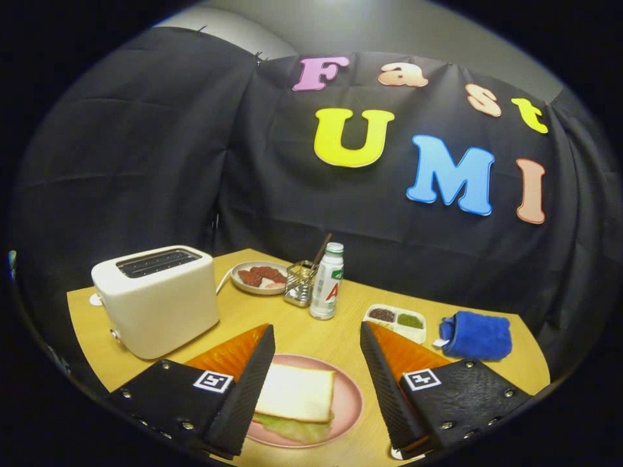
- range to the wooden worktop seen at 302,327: 43.3 cm.
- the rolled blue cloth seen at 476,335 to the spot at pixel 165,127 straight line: 131.7 cm.
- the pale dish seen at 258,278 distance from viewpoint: 60.9 cm.
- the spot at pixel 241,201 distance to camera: 96.9 cm.
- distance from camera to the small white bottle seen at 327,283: 44.5 cm.
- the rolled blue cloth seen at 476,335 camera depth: 31.0 cm.
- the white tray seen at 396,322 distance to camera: 45.1 cm.
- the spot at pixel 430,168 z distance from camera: 64.3 cm.
